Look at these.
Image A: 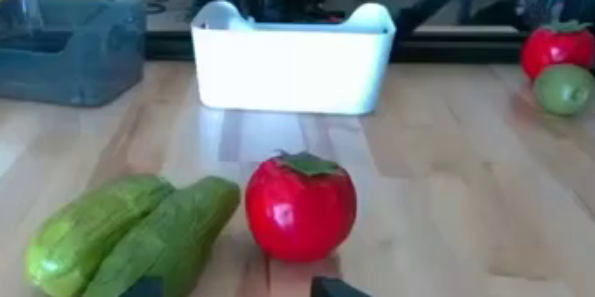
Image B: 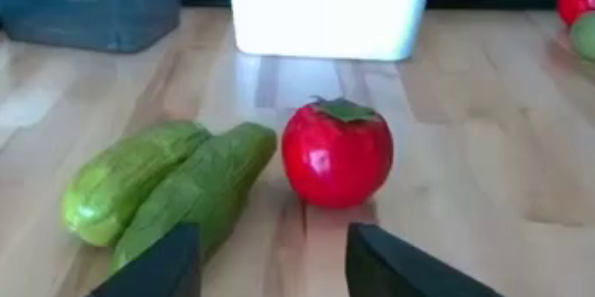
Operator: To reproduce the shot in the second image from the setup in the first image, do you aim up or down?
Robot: down
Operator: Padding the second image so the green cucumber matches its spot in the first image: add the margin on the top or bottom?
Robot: top
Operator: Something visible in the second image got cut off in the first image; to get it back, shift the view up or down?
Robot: down
